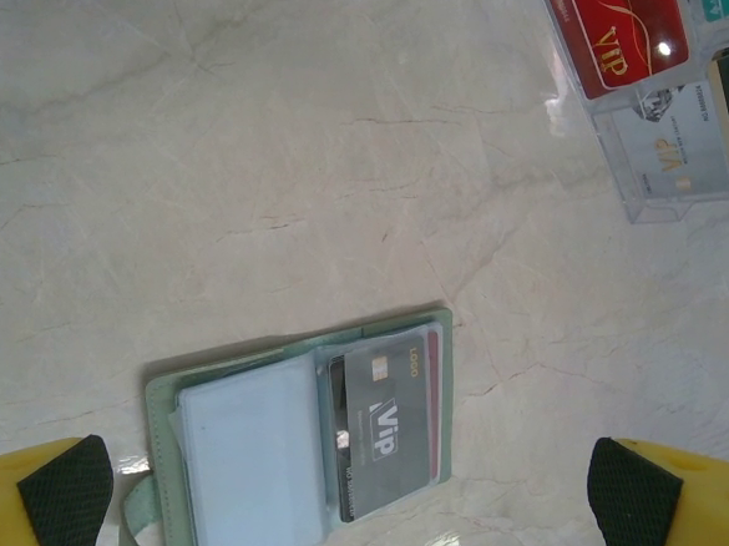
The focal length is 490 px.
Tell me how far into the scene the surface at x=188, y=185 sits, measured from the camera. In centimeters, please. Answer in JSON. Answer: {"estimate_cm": 18.4}
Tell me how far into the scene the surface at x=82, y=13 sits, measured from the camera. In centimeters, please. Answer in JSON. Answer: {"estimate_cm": 15.7}
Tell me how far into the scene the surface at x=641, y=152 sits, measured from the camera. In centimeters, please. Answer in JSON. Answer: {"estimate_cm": 33.5}
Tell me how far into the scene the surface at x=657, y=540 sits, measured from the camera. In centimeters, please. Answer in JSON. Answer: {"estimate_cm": 7.5}
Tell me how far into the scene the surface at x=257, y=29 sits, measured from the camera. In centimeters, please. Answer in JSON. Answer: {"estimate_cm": 19.0}
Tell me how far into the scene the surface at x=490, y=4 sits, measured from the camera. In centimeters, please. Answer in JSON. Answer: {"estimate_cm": 25.8}
